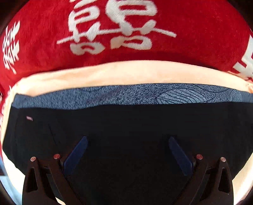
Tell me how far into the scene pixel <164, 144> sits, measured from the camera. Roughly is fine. Pixel <164, 144> sits about 11 centimeters away.
